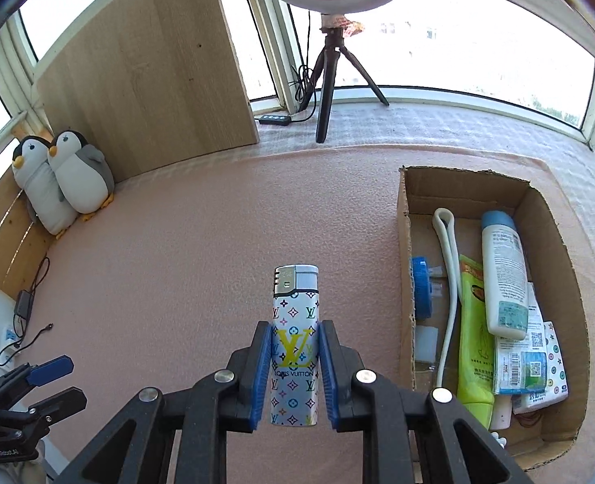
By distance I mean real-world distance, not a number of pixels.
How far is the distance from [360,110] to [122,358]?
0.568 meters

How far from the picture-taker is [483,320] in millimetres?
157

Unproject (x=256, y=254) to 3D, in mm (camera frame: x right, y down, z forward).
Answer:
(-45, 14, 278)

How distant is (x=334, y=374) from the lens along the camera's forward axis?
7.8cm

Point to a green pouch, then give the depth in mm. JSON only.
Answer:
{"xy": [472, 339], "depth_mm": 150}

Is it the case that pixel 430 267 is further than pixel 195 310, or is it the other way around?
pixel 195 310

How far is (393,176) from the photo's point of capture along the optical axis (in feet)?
1.013

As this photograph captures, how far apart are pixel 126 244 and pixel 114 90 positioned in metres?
0.328

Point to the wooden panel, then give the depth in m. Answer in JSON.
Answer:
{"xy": [145, 78], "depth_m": 0.331}

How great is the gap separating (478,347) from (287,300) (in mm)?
155

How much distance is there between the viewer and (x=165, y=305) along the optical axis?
262 millimetres

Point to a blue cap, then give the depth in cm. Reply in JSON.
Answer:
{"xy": [498, 219], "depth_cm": 19.7}

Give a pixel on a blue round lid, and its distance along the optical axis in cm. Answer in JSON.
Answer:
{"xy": [421, 287], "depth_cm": 16.5}

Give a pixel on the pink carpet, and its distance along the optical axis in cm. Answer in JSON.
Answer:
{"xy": [180, 274], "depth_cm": 28.4}

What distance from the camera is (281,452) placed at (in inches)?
6.02

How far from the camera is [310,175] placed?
339 mm

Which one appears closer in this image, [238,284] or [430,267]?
[430,267]

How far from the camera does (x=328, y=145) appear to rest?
1.241 ft

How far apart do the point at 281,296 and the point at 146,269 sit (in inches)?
10.66

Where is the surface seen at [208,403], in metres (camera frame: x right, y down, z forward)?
(-0.027, 0.048, 0.061)

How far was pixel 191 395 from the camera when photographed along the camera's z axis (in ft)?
0.206

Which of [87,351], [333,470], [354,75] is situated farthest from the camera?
[354,75]

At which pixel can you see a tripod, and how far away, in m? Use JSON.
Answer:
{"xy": [330, 74], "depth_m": 0.332}
